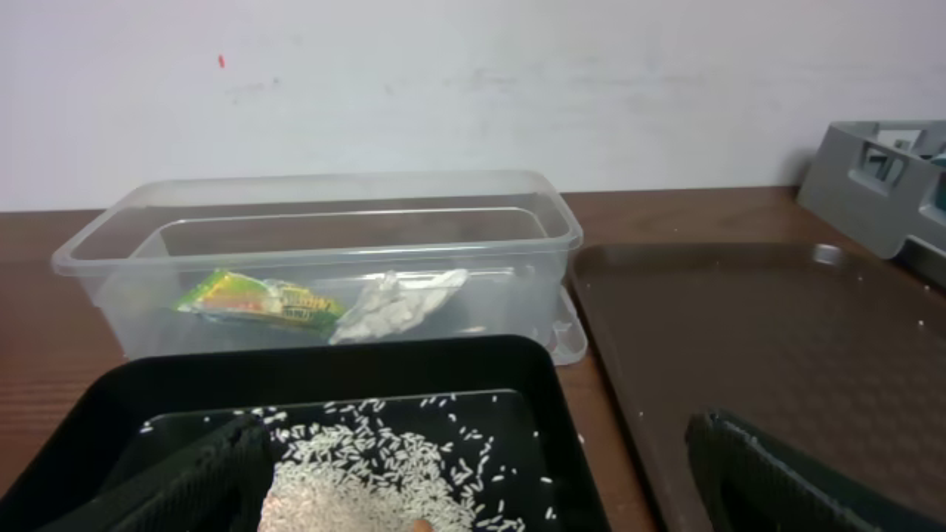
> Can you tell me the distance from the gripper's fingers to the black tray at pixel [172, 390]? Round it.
11 inches
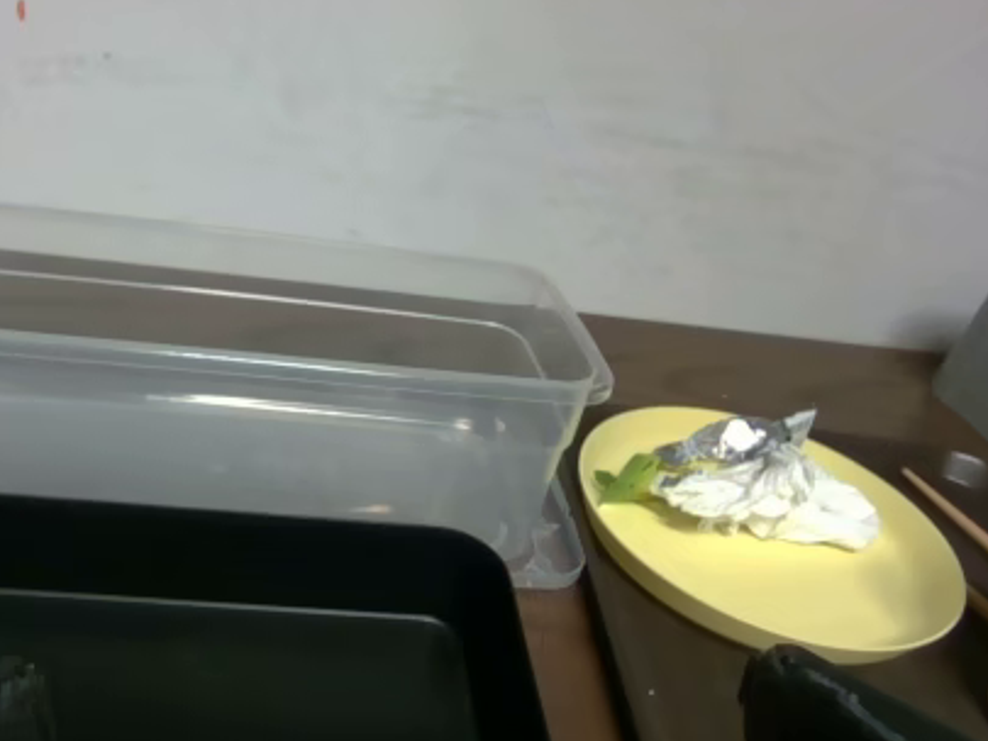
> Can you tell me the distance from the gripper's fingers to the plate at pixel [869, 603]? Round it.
14 inches
